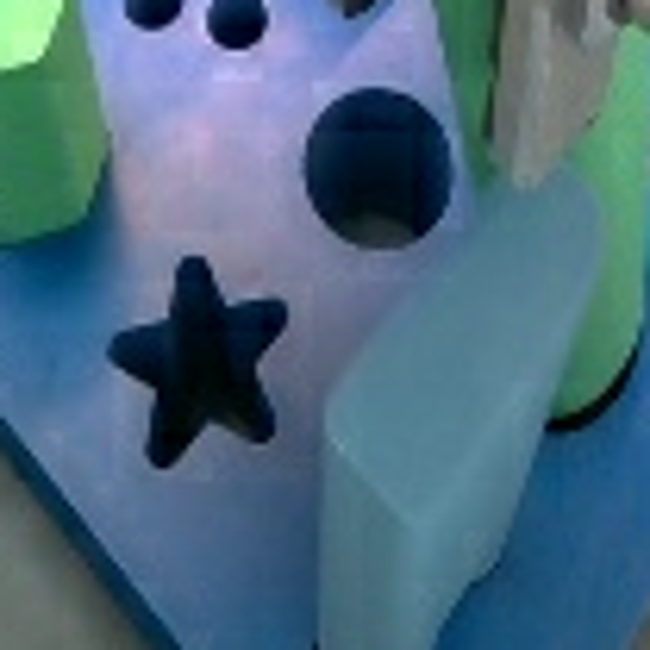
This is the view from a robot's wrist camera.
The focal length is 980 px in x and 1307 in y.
The range from the camera to the short green hexagonal peg @ (3, 84) is 22.8 centimetres.
Measured from the camera, the farther of pixel (165, 315) and the pale blue upright block @ (434, 496) is pixel (165, 315).
Of pixel (428, 484) and pixel (328, 284), the one nearer the lens is pixel (428, 484).
Pixel (190, 371) is at a depth of 27.2 centimetres.
From the short green hexagonal peg @ (3, 84) to the pale blue upright block @ (434, 496) it is 13.4 centimetres.
Pixel (559, 421) lies at roughly 24.5 centimetres from the camera.
In this image, the depth of pixel (440, 640) is roughly 22.7 centimetres.
